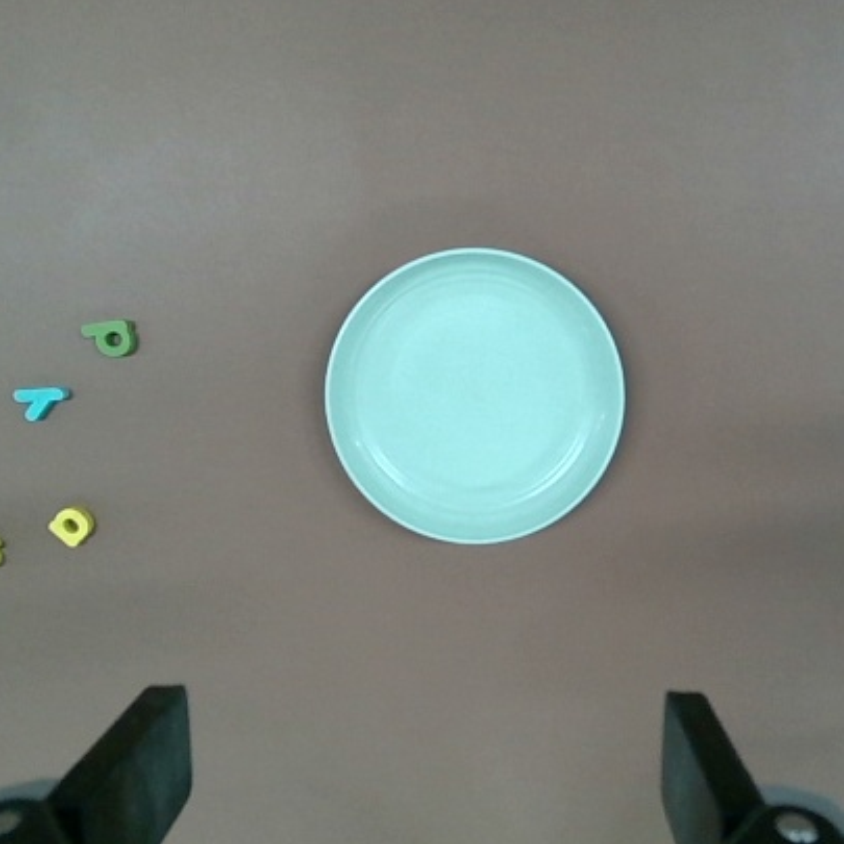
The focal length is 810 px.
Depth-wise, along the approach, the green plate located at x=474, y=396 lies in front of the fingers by 39.7 cm.
